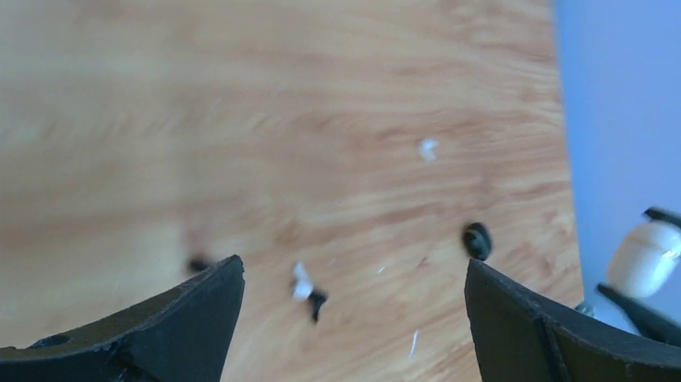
From the tips of the fingers, how far forward along the approach axis is the white earbud at pixel (647, 256) in mm? No need to be exact.
Approximately 35 mm.
The white earbud at pixel (647, 256), left of the hand or right of it?
Right.
